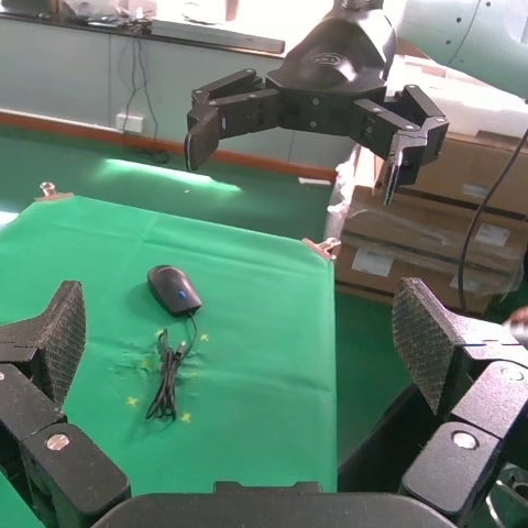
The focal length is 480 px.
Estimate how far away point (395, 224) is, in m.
1.79
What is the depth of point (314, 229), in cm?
246.4
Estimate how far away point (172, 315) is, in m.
0.72
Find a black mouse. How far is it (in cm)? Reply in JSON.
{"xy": [174, 289], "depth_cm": 72.8}
